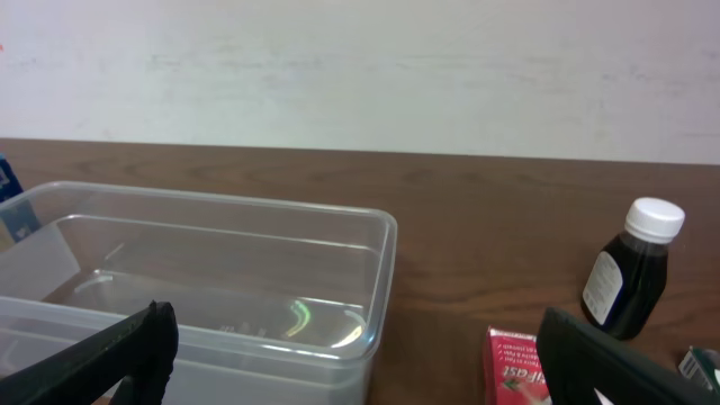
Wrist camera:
Query: Quick check: is the hand left or right of the container near [268, 269] in the frame?
A: right B: left
Result: A: right
Query: In the photo, does the container near [268, 269] lie right or left of the white cap near [656, 217]?
A: left B: right
Result: A: left
